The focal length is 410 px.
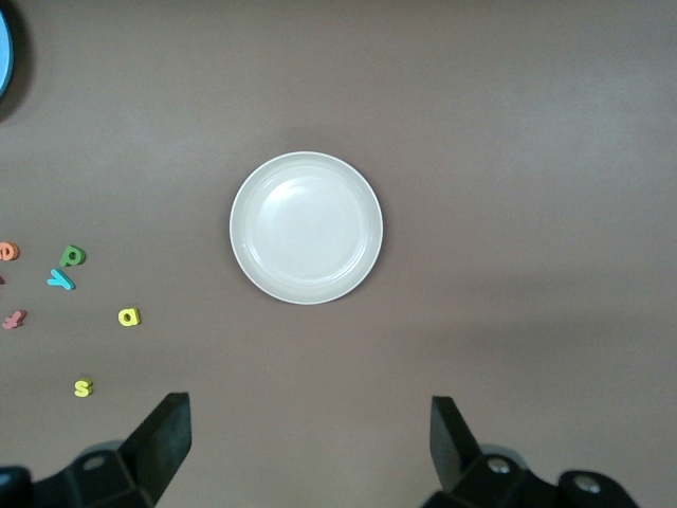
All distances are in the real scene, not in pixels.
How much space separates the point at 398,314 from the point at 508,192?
0.223 meters

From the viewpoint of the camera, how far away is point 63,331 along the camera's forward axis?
0.581 meters

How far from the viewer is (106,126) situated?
54.2 centimetres

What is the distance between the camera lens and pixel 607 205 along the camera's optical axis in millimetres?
547

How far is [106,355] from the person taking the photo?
58.6cm

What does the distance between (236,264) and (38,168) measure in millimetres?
296

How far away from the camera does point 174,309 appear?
1.887 feet

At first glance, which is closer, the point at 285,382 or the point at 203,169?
the point at 203,169

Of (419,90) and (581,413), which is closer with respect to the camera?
(419,90)

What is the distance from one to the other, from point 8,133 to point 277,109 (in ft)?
1.192

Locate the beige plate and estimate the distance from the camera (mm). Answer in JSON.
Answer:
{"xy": [305, 227], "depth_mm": 552}

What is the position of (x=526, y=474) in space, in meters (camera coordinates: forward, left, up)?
(0.102, -0.046, -0.055)

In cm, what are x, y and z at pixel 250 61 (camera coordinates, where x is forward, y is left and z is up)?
(52.8, 11.8, 25.1)

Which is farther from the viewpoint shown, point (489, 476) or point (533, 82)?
point (533, 82)

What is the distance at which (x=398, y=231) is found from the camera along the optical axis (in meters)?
0.556

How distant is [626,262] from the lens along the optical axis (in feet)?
1.829

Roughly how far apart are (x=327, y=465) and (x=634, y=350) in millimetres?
470

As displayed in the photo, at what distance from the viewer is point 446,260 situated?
0.560 m
